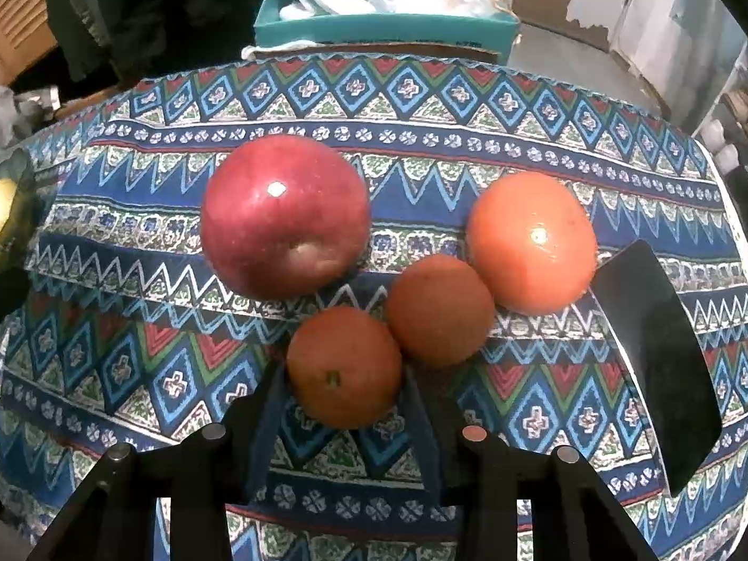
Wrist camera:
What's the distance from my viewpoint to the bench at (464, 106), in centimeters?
18.6 centimeters.

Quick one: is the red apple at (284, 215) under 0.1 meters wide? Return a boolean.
True

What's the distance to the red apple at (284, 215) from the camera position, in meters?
0.111 meters.

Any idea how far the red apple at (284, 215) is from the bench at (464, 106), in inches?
6.3 inches.

